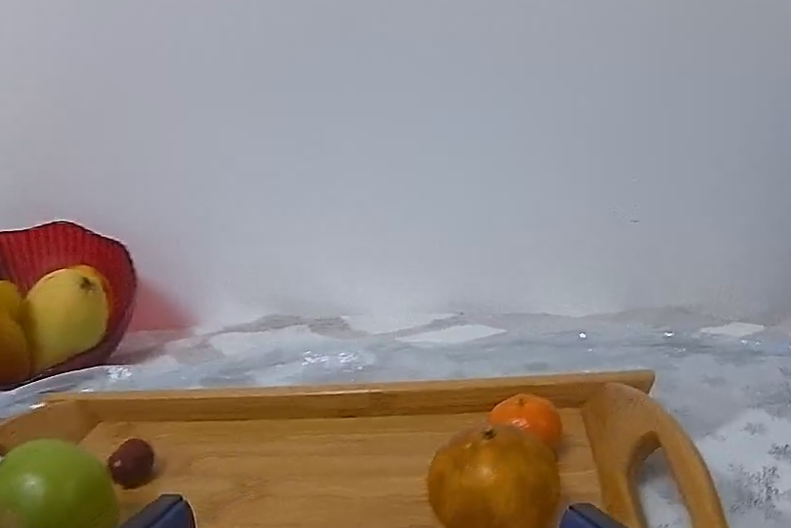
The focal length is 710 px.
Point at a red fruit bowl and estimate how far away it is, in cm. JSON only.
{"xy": [30, 254], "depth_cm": 66.4}
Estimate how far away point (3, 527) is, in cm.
26.9
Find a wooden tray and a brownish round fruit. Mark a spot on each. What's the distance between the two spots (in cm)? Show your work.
Wooden tray: at (304, 487), depth ≈ 34.5 cm
Brownish round fruit: at (495, 487), depth ≈ 26.1 cm
Offset in the image plane ≈ 8.2 cm
Depth offset = 34.5 - 26.1 = 8.4 cm
Straight-line distance = √(offset in the image plane² + depth offset²) = √(8.2² + 8.4²) = 11.7 cm
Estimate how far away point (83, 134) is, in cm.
69.2
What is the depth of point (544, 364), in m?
0.489
